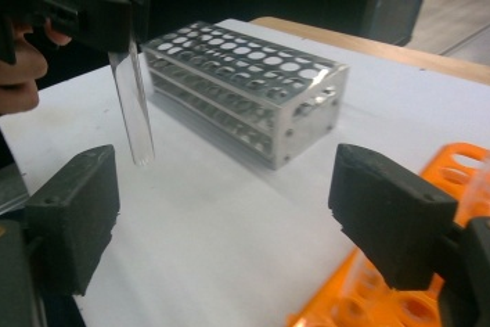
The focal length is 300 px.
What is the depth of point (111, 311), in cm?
21.7
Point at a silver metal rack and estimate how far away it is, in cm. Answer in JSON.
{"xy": [249, 89], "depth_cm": 28.1}
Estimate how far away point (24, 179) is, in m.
0.341
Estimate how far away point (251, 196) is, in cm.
28.0
